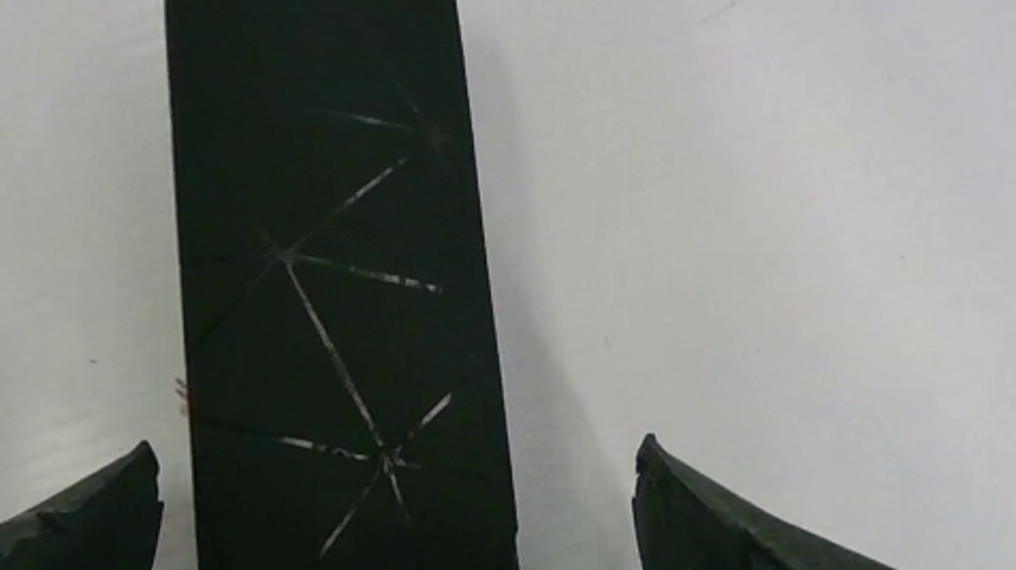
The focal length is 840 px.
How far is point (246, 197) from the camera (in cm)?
13.9
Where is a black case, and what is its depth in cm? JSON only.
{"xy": [338, 334], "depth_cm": 13.5}
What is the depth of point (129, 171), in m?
0.18
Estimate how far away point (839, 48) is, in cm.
19.1
